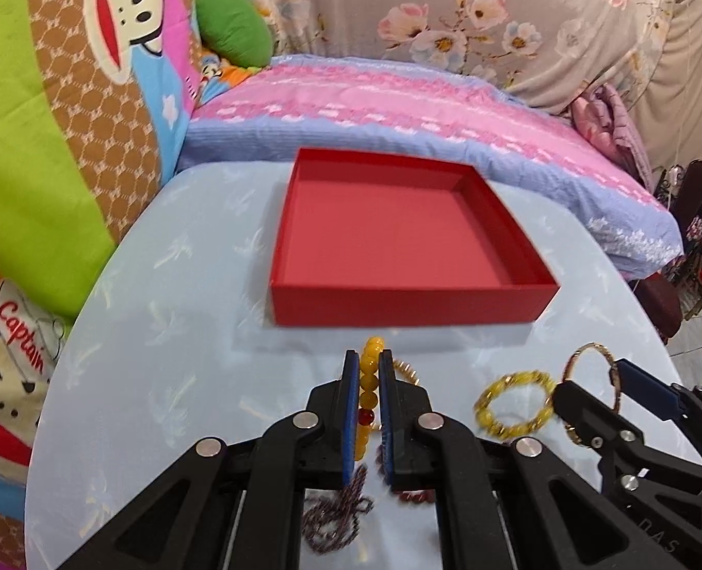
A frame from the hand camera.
Operator: Which object, the spot at (396, 148) or the spot at (448, 414), has more distance to the camera?
Options: the spot at (396, 148) | the spot at (448, 414)
Robot: the spot at (396, 148)
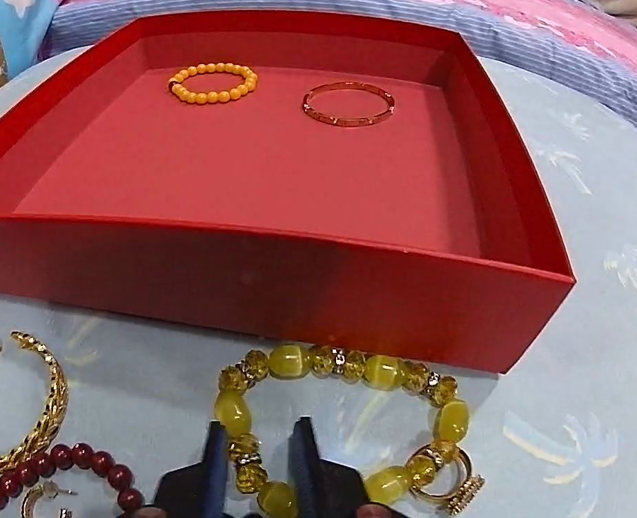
Operator: Which object, the spot at (312, 110) or the spot at (390, 453), has more distance to the camera?
Options: the spot at (312, 110) | the spot at (390, 453)
Robot: the spot at (312, 110)
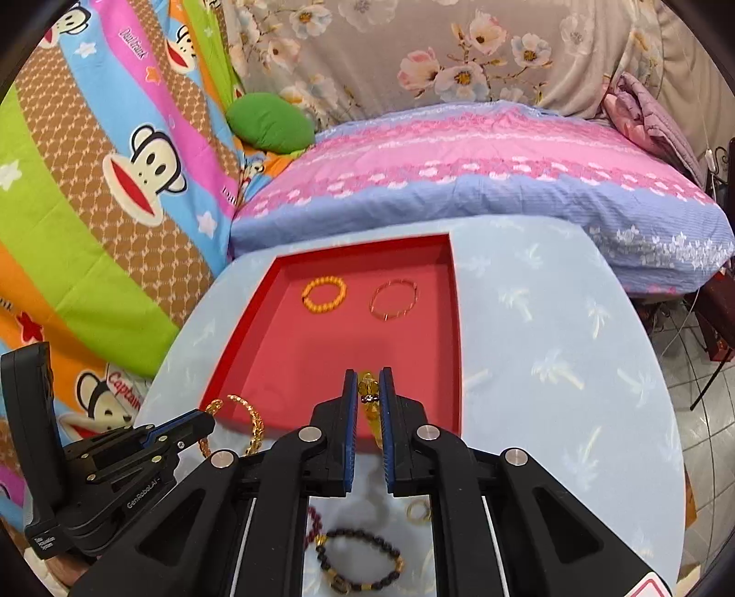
Operator: Which object, the spot at (364, 116) or the spot at (606, 250), has more distance to the camera?
Options: the spot at (364, 116) | the spot at (606, 250)
Robot: the spot at (364, 116)
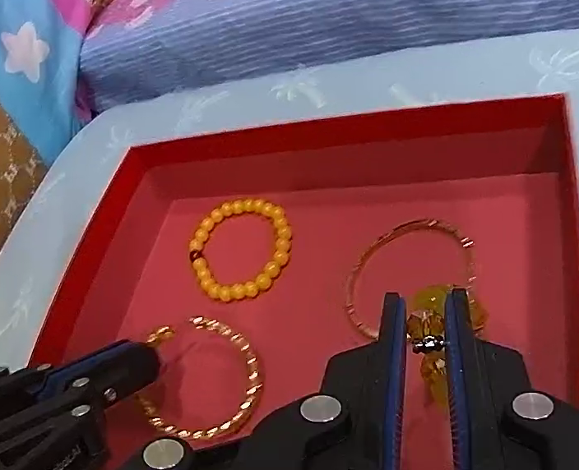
Operator: Which object, the spot at (412, 113) or the spot at (312, 94), has more distance to the camera?
Options: the spot at (412, 113) | the spot at (312, 94)
Robot: the spot at (312, 94)
